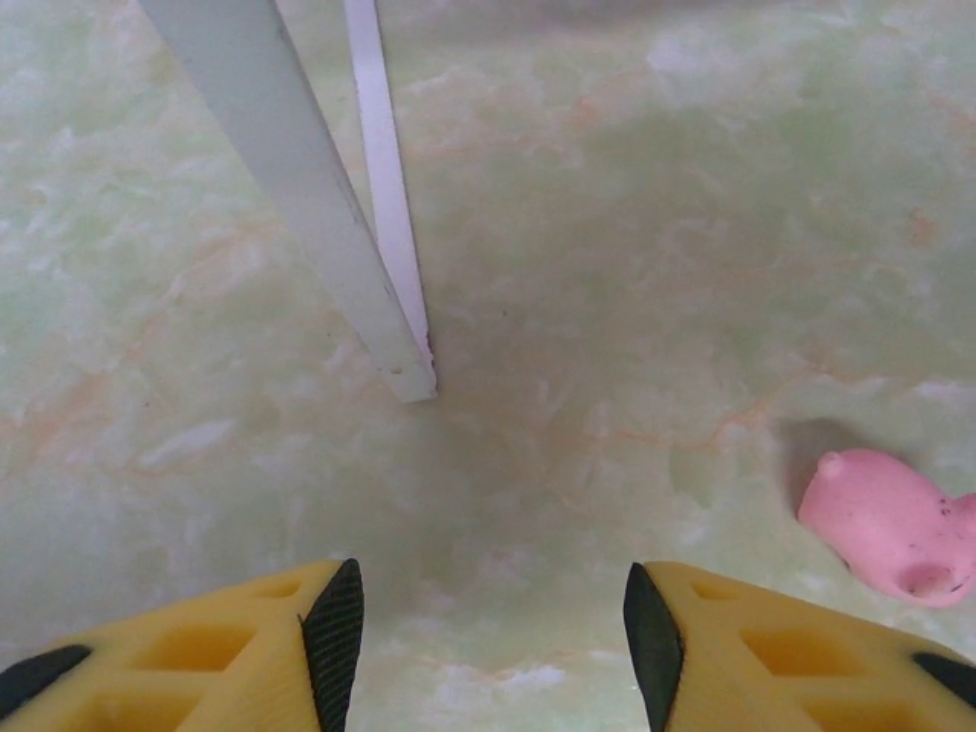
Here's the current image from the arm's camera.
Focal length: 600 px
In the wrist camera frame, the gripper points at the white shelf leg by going up.
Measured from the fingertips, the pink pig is 0.119m away.
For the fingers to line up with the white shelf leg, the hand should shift 0.027m to the left.
